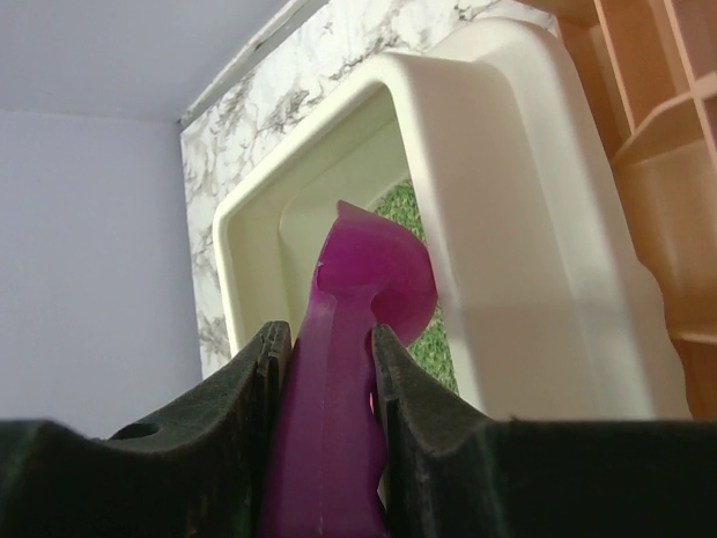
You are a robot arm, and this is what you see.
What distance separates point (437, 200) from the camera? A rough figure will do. 190 millimeters.
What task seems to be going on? Scooping green granules from a bin
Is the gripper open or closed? The gripper is closed around an object it is holding.
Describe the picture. A black gripper holds a magenta scoop over a cream-white bin with green granules in it, next to an orange-brown compartment tray on a marble-patterned surface.
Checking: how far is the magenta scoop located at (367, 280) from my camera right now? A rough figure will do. 178 millimeters.
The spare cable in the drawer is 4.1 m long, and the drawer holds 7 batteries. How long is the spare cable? The spare cable is 4.1 m long.
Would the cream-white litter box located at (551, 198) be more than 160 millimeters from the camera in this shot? Yep.
